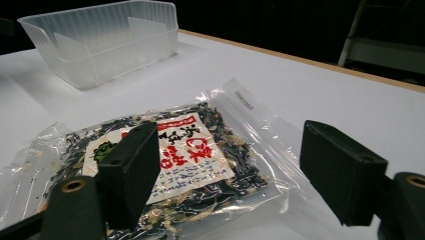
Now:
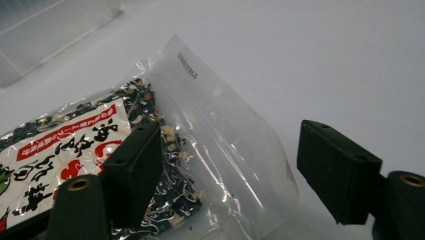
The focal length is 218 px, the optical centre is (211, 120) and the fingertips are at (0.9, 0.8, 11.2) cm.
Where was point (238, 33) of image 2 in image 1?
[280, 85]
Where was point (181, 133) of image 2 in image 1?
[246, 141]
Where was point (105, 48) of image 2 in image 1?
[167, 77]
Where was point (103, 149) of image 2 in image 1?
[192, 142]
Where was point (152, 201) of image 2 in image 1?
[235, 177]
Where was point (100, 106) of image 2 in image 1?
[180, 115]
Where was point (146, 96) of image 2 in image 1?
[216, 114]
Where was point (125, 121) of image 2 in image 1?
[204, 127]
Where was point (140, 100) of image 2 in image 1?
[212, 116]
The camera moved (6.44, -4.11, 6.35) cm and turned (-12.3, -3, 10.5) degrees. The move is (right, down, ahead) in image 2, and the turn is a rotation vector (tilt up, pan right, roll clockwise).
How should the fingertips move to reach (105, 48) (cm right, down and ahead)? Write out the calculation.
Match in image 1: (167, 77)
Lens distortion: small
With the camera's turn undone = (167, 77) rotated by (12.3, 3, -10.5) degrees = (164, 35)
Disparity in x = 164 - 105 = 59 px
Pixels from centre = 164 - 211 = -47 px
Depth = (focal length * move right - pixels from centre * move ahead) / disparity = (218 * 6.44 - (-47) * 6.35) / 59 = (1403.92 - (-298.45)) / 59 = 1702.37 / 59 = 28.9 cm
Right of the camera = (x - centre x) * depth / focal length = (105 - 211) * 28.9 / 218 = -14.1 cm
Down from the camera = (y - centre y) * depth / focal length = (48 - 120) * 28.9 / 218 = -9.5 cm
Offset = (right, down, depth) - fingertips = (-14.1, -9.5, 28.9) - (0.9, 0.8, 11.2) = (-15.0, -10.3, 17.7) cm
Would closing now pinch that exact spot? no
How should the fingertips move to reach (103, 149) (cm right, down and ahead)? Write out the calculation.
Match in image 1: (192, 142)
Lens distortion: small
With the camera's turn undone = (192, 142) rotated by (12.3, 3, -10.5) degrees = (203, 97)
Disparity in x = 203 - 103 = 100 px
Pixels from centre = 203 - 211 = -8 px
Depth = (focal length * move right - pixels from centre * move ahead) / disparity = (218 * 6.44 - (-8) * 6.35) / 100 = (1403.92 - (-50.8)) / 100 = 1454.72 / 100 = 14.5 cm
Right of the camera = (x - centre x) * depth / focal length = (103 - 211) * 14.5 / 218 = -7.2 cm
Down from the camera = (y - centre y) * depth / focal length = (149 - 120) * 14.5 / 218 = 1.9 cm
Offset = (right, down, depth) - fingertips = (-7.2, 1.9, 14.5) - (0.9, 0.8, 11.2) = (-8.1, 1.1, 3.3) cm
Would closing now pinch that exact spot? no
